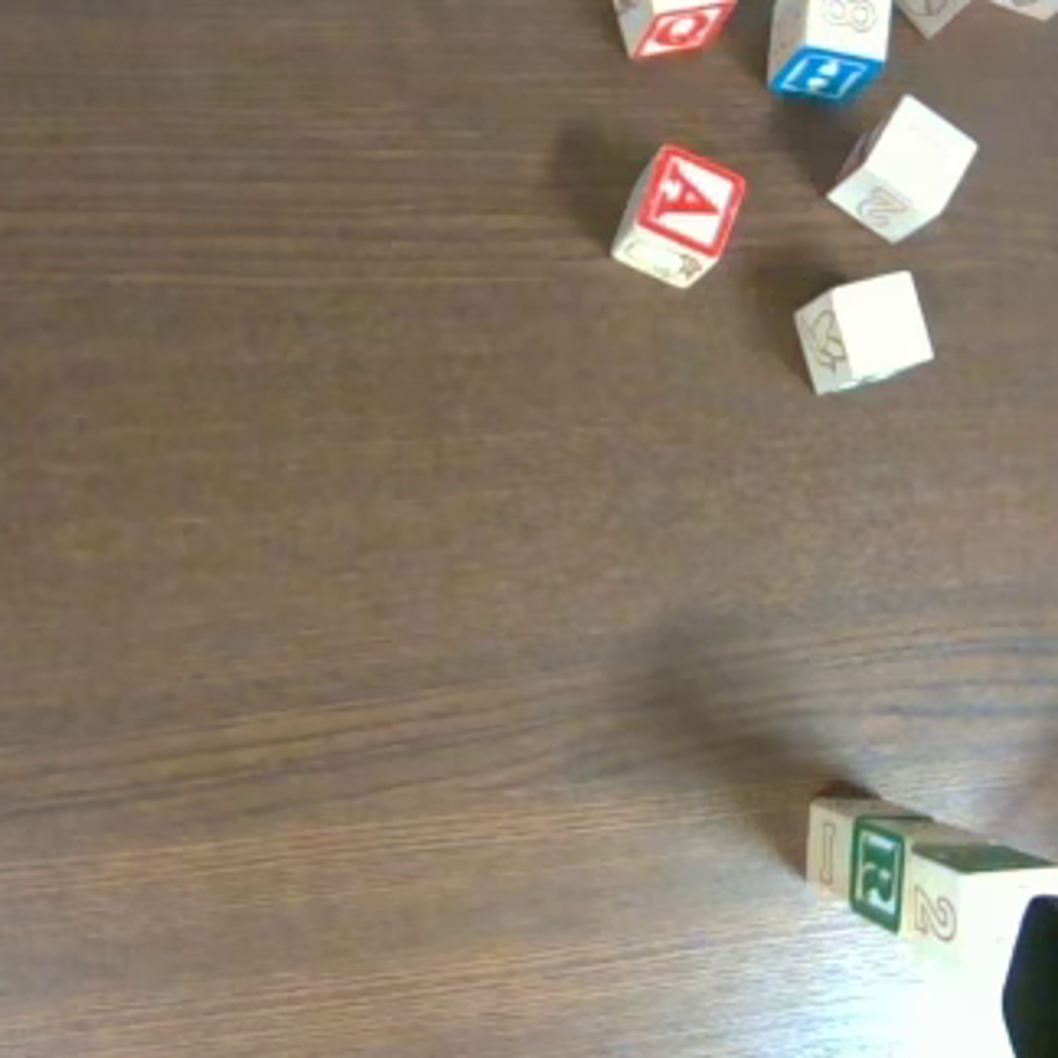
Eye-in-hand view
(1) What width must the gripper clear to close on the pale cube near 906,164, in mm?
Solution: ~36 millimeters.
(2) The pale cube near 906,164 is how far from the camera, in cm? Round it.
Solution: ~35 centimeters.
